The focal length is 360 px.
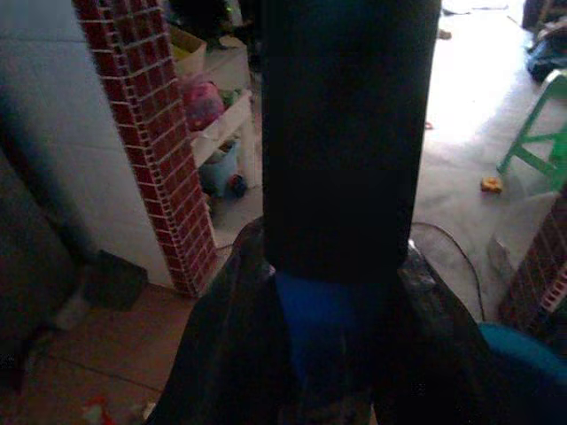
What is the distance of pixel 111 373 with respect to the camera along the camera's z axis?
0.893m

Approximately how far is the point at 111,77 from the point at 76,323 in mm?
698

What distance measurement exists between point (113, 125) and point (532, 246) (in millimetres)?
979

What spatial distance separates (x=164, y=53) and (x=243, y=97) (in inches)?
19.37

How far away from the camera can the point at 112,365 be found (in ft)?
2.975

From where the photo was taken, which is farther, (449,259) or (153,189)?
(449,259)

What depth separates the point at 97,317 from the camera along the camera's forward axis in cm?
101.7

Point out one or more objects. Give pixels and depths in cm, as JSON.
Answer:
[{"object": "shaft", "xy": [323, 323], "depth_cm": 6.4}]

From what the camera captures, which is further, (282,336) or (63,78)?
(63,78)

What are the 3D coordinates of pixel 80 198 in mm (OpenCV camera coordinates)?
(-542, -26, 959)

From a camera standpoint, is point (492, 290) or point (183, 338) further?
point (492, 290)

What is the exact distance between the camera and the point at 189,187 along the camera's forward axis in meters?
0.936

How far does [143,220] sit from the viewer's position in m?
0.916

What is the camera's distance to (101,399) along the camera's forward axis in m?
0.848

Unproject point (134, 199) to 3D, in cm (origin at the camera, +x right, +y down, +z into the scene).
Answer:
(-36.4, -2.2, 87.8)

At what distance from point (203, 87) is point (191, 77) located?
0.145 feet

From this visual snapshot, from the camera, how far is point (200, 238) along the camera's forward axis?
40.62 inches

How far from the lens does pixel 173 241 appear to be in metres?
0.915
